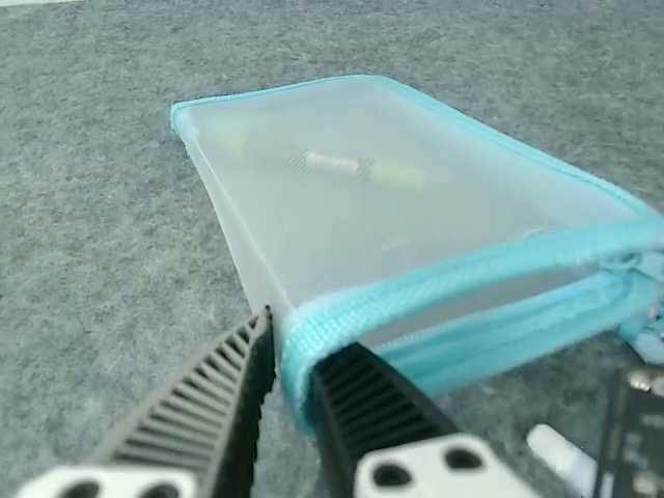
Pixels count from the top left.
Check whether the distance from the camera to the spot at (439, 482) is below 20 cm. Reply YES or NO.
YES.
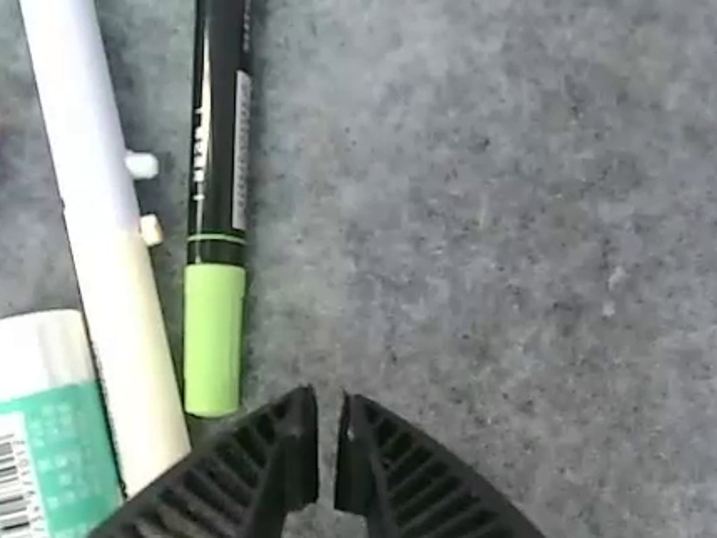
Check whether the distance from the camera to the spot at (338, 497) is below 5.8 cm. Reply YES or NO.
NO.
